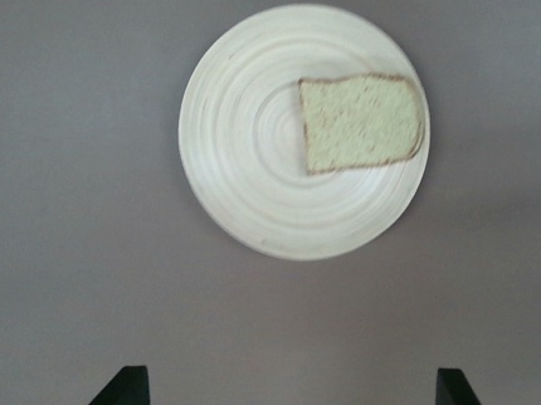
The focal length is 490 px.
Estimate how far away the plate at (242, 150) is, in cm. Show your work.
Actual size ≈ 31.3 cm
Opposite edges: (304, 4), (304, 259)
Size in pixels = 259 - 4 = 255 px
Depth = focal length · actual size / size in pixels = 490 · 31.3 / 255 = 60.1 cm
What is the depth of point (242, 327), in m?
0.680
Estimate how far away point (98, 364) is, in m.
0.692
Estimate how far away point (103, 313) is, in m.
0.676
